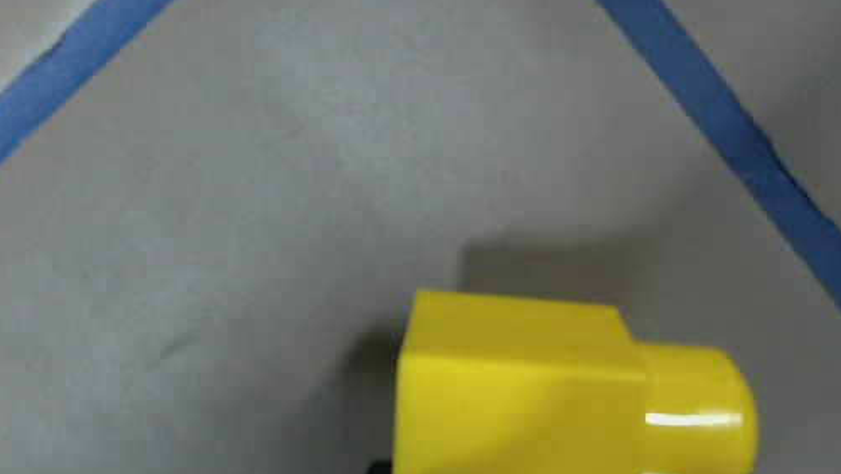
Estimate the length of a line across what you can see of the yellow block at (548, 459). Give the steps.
Real size ≈ 5.7 cm
Opposite edges: (395, 453), (751, 467)
Apparent size = √((751 − 395)² + (467 − 453)²) = 356 px
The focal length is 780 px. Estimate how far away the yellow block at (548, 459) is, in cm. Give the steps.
Distance from the camera = focal length × real size ÷ apparent size = 780 × 5.7 ÷ 356 = 12.5 cm
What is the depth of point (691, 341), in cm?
17.2
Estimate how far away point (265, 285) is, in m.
0.17
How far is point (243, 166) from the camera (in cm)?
16.6
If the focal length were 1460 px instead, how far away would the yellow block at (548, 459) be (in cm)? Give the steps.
Distance from the camera = focal length × real size ÷ apparent size = 1460 × 5.7 ÷ 356 = 23.4 cm
